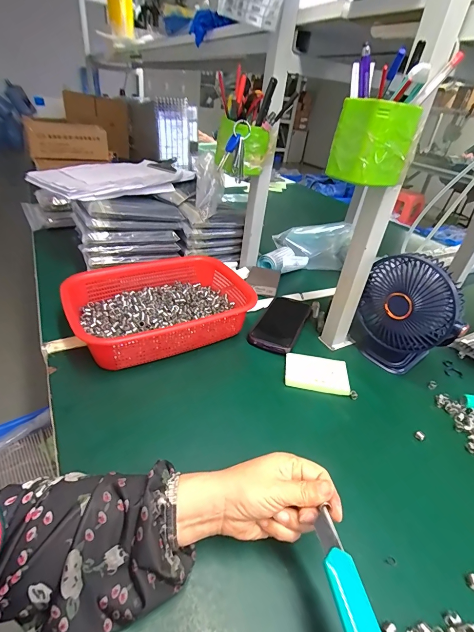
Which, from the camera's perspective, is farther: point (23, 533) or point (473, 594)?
point (473, 594)

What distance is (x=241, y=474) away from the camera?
0.284 meters

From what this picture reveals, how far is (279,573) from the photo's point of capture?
0.961 ft

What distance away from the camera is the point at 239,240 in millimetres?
763

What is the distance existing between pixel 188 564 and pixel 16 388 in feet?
6.708

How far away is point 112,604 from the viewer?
0.810ft

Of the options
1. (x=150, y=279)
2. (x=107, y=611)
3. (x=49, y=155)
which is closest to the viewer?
(x=107, y=611)

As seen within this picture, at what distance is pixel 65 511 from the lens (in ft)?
0.851

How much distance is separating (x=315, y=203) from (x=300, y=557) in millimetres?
1498

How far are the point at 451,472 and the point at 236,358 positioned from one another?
31.8 centimetres

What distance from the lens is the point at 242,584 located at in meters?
0.283

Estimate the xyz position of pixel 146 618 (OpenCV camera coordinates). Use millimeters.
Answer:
(-73, 241, 259)

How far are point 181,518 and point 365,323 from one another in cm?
40.6

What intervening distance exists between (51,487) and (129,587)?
10.2 cm

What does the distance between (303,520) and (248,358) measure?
0.919ft

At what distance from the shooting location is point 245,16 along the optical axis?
0.544 m

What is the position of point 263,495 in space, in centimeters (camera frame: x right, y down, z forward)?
(2.2, 14.8, 26.7)

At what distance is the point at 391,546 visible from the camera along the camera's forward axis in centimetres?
32.1

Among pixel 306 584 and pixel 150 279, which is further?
pixel 150 279

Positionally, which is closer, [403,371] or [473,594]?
[473,594]

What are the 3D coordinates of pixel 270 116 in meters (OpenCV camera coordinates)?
(0.059, -0.356, 0.577)

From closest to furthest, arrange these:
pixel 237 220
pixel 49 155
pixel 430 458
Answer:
pixel 430 458, pixel 237 220, pixel 49 155

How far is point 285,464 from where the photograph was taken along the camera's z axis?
0.965 ft
